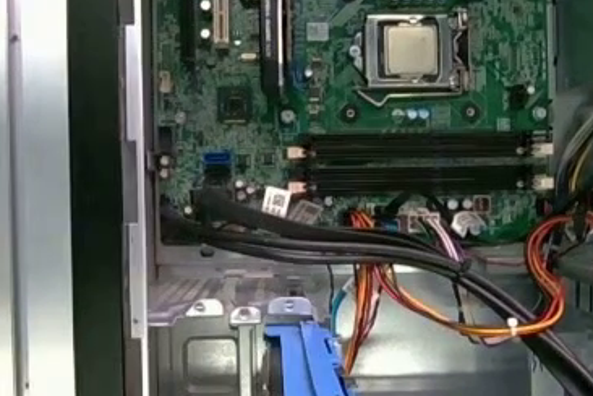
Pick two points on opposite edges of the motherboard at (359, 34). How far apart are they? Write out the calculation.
Physical span: about 24.5 cm
Opposite edges: (155, 37), (547, 32)
Apparent span = sqrt((547 - 155)^2 + (37 - 32)^2) = 392 px
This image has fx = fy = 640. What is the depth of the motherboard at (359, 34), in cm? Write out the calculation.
Depth = focal length * physical span / apparent span = 640 * 24.5 / 392 = 40.0 cm
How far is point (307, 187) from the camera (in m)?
0.389
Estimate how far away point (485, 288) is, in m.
0.333
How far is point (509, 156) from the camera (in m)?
0.395
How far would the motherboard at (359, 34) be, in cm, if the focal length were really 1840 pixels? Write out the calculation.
Depth = focal length * physical span / apparent span = 1840 * 24.5 / 392 = 115.0 cm
